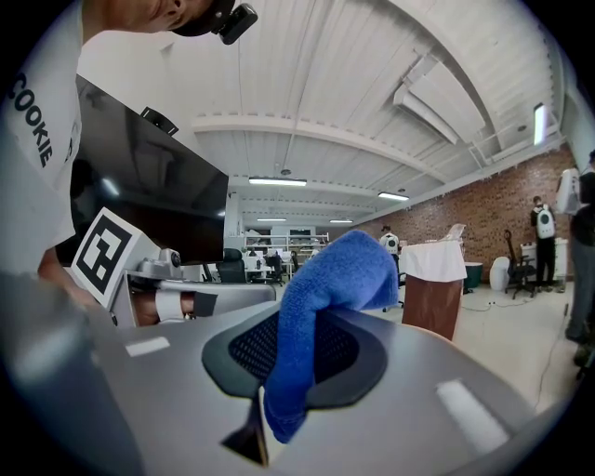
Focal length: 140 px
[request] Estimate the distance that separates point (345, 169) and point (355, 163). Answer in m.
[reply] 0.29 metres
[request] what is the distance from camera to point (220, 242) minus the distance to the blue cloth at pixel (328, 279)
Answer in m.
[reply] 0.86 metres
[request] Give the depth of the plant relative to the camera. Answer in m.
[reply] I don't see a plant.
